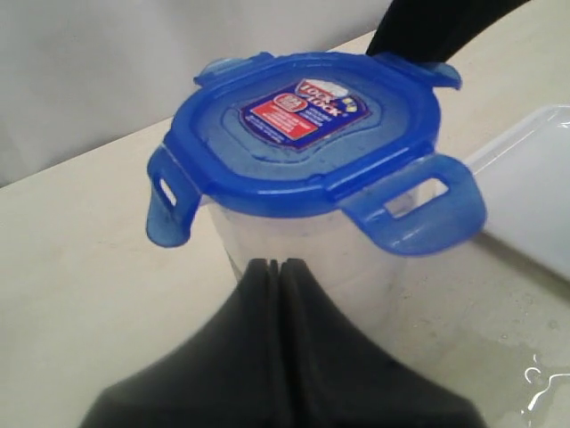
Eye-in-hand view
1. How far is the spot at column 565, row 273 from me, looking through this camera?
Approximately 0.277 metres
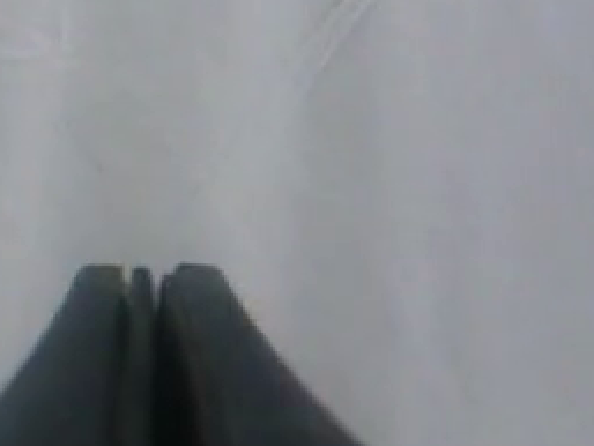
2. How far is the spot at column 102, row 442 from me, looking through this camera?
Approximately 0.082 metres
